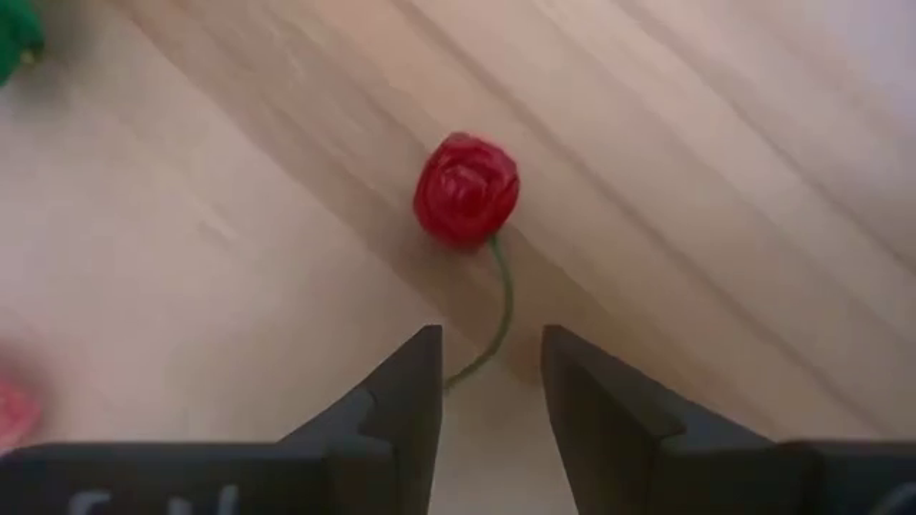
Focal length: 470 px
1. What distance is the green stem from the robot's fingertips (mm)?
7 mm
